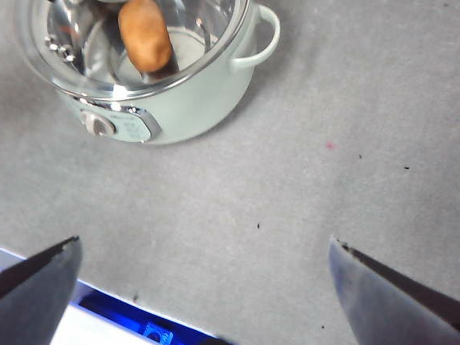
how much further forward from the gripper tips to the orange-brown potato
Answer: about 30.3 centimeters
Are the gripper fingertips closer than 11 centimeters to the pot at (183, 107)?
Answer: no
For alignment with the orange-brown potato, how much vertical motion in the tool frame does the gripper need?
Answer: 7.8 centimeters up
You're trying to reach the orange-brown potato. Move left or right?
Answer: left
